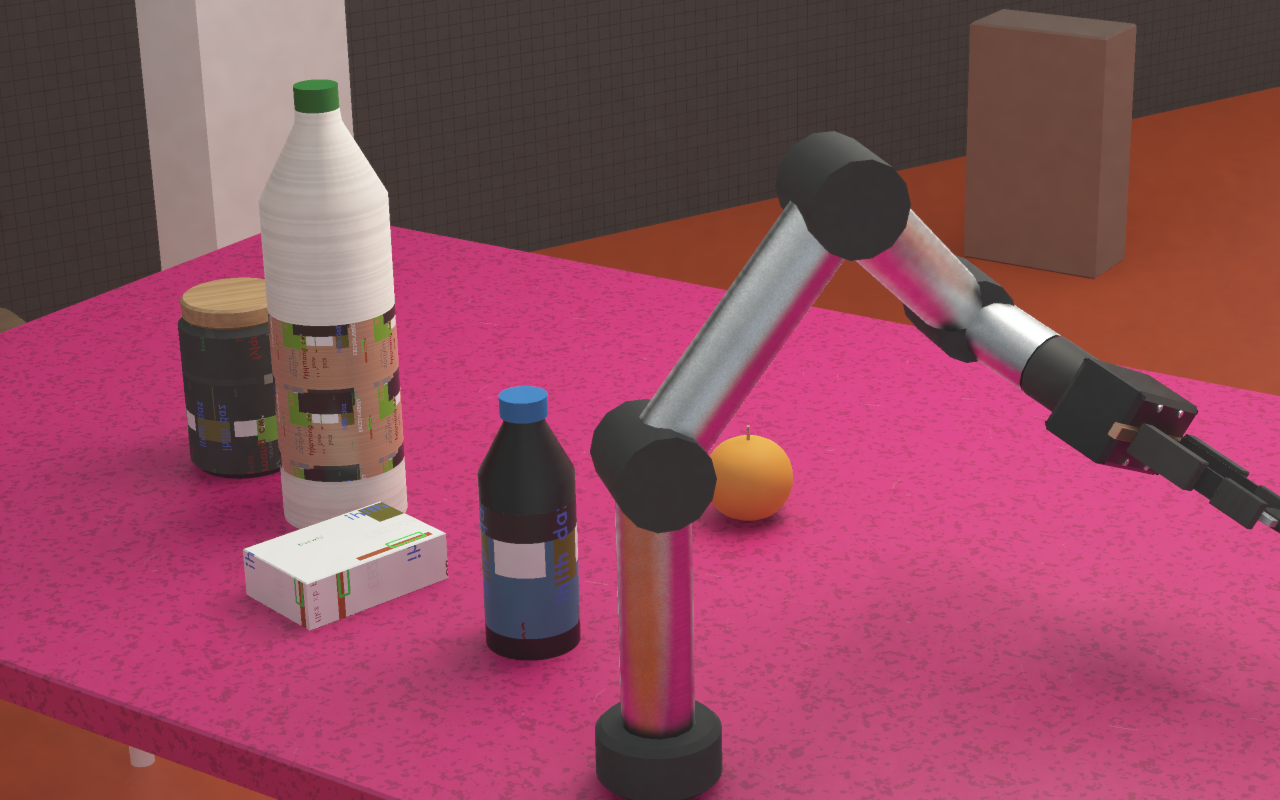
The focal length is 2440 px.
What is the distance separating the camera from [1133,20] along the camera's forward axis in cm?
540.3

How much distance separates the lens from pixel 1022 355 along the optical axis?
1516 millimetres

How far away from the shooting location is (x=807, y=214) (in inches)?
49.82

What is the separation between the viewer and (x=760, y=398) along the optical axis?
6.340ft

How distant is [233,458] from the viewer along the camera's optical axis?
1.792 m

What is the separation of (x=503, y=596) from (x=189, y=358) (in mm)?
392

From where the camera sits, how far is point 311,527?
1.636 meters

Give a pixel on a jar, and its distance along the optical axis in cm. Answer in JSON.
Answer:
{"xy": [229, 378], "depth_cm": 176.9}

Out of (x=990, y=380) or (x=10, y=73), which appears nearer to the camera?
(x=990, y=380)

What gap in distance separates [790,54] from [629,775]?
3668 mm

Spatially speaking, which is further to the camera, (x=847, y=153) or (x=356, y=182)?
(x=356, y=182)

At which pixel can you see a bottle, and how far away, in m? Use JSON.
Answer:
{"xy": [528, 534], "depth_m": 1.491}

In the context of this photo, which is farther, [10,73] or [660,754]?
[10,73]

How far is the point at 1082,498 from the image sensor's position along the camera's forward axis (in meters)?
1.737

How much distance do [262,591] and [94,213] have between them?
8.798ft

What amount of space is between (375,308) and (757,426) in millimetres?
355

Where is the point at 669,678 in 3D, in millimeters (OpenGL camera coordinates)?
(16, -153, -1344)

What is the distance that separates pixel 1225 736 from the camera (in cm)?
141.5

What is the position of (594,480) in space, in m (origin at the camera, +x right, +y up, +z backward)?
(-0.033, -0.059, -1.787)
